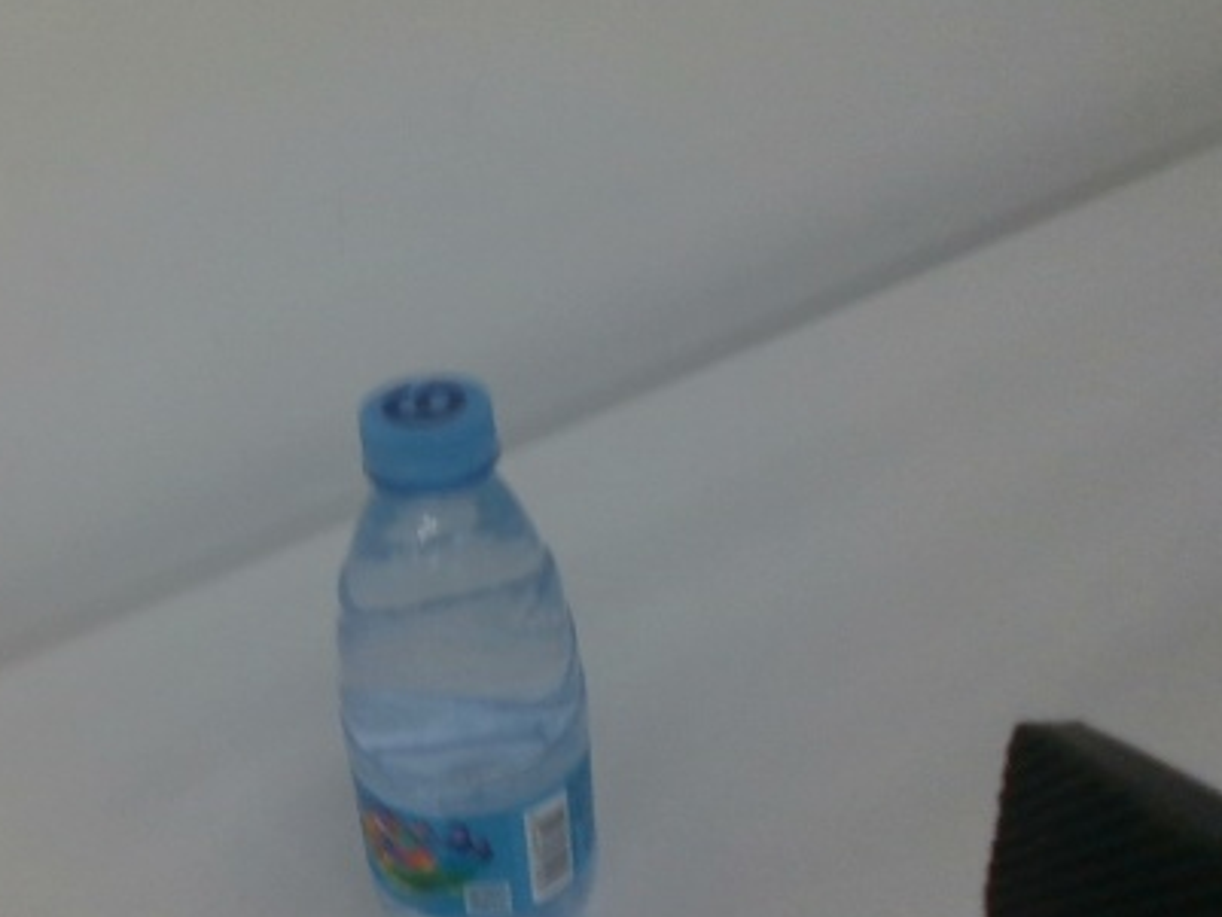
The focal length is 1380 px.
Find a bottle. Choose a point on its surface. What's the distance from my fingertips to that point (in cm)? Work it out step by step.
Where the fingertips would meet: pixel (451, 857), depth ≈ 11.9 cm
Bottle: pixel (464, 686), depth ≈ 33.2 cm
Ahead = object depth - fingertip depth = 33.2 - 11.9 = 21.3 cm
Right of the fingertips ≈ 1.0 cm
Down from the fingertips ≈ 1.0 cm
Straight-line distance = √(ahead² + right² + down²) = √(21.3² + 1.0² + 1.0²) = 21.3 cm
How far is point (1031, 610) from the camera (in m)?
0.48
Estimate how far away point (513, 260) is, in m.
0.63
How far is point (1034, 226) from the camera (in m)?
0.74
